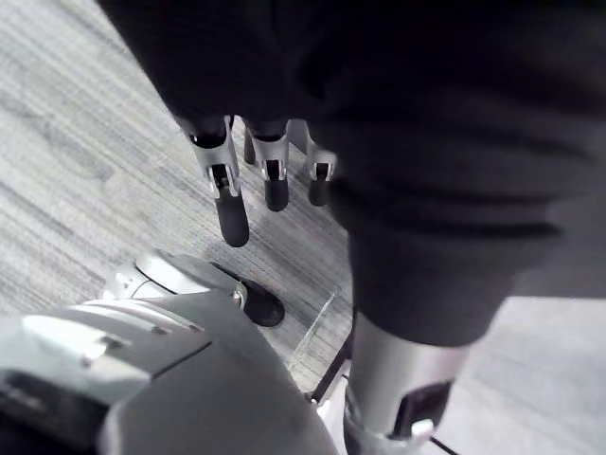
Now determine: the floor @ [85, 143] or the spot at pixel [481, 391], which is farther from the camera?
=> floor @ [85, 143]
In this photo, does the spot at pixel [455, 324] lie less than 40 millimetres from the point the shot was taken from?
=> no
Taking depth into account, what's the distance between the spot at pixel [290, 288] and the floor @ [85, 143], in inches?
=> 18.2
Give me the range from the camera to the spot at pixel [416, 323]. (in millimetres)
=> 72
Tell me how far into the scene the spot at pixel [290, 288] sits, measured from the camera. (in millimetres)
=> 599
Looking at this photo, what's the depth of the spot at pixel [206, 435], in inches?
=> 3.5
